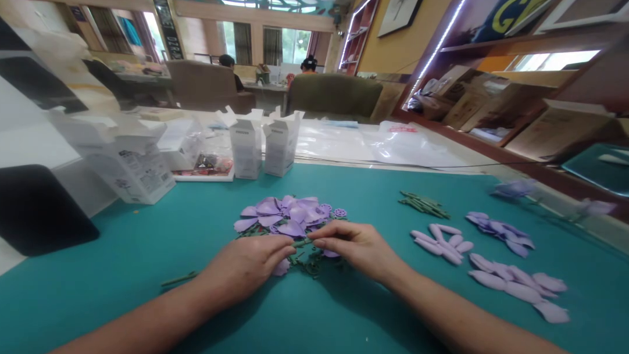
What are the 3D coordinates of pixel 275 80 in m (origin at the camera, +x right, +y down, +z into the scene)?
(-0.841, -2.747, 3.790)

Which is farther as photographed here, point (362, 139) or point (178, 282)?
point (362, 139)

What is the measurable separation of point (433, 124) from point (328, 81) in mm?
876

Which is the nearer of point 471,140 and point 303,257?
point 303,257

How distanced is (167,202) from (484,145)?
1.138 meters

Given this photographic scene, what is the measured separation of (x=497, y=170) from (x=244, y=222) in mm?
878

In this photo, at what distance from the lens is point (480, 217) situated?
47.5 centimetres

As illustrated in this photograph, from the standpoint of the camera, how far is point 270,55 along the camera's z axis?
5.166 metres

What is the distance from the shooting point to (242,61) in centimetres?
515.6

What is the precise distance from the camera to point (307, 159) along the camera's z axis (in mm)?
637

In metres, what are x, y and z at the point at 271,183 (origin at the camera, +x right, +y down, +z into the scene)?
(-0.116, 0.022, 0.484)

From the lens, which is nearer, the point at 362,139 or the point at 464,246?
the point at 464,246

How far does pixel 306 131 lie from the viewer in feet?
3.132

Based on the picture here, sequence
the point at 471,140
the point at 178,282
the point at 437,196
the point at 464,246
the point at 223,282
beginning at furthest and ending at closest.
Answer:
the point at 471,140
the point at 437,196
the point at 464,246
the point at 178,282
the point at 223,282

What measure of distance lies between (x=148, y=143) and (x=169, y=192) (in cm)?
15.9

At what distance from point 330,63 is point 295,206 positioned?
6.508 meters

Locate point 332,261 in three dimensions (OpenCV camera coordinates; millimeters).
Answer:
(27, 180, 300)

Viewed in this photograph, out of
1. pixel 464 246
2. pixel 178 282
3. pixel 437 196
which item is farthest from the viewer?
pixel 437 196

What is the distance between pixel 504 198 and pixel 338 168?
1.604 feet

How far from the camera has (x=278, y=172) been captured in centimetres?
50.4

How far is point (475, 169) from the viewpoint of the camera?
74.2cm

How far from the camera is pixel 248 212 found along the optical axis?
14.56 inches

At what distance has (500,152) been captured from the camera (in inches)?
29.95
